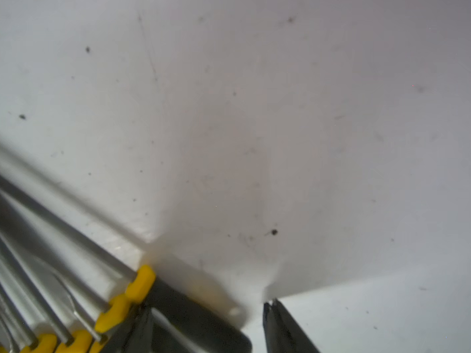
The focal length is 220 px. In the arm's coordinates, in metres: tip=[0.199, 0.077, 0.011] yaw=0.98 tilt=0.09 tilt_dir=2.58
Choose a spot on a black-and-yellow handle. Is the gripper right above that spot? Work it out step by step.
Black-and-yellow handle: pixel (199, 324)
Spot straight below the gripper: (205, 296)
Offset right in the picture ≈ -0.002 m
Offset up in the picture ≈ -0.009 m
Picture right, in the arm's axes = (cos(yaw), sin(yaw)) = (cos(0.98), sin(0.98)) = (0.557, 0.830)
Picture up, in the arm's axes = (-sin(yaw), cos(yaw)) = (-0.830, 0.557)
Move = offset right * picture right + offset up * picture up = -0.002 * (0.557, 0.830) + (-0.009) * (-0.830, 0.557) = (0.006, -0.007) m
Target = tip + move = (0.199, 0.077) + (0.006, -0.007) = (0.205, 0.070) m
Length of the move = sqrt(0.006^2 + (-0.007)^2) = 0.009 m
Lined up (within 0.02 m)? 0.009 < 0.02, so yes
